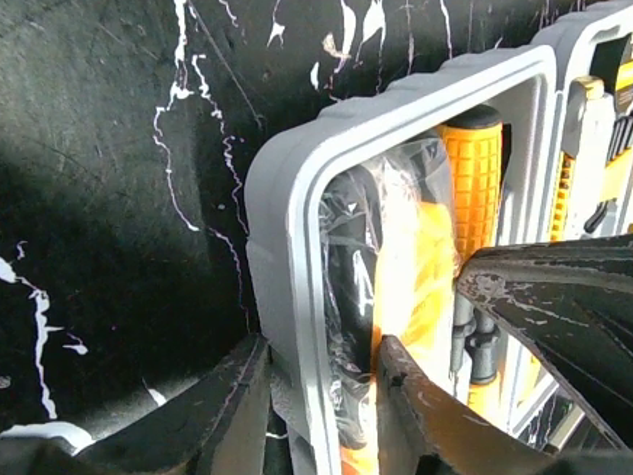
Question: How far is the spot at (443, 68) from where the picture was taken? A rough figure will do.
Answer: 165 mm

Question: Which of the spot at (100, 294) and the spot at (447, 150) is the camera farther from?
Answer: the spot at (447, 150)

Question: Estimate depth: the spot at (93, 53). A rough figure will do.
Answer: 99 mm

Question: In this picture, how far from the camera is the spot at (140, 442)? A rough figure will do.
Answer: 77 mm

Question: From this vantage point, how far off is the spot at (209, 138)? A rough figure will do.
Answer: 121 mm

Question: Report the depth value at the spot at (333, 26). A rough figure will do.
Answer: 138 mm

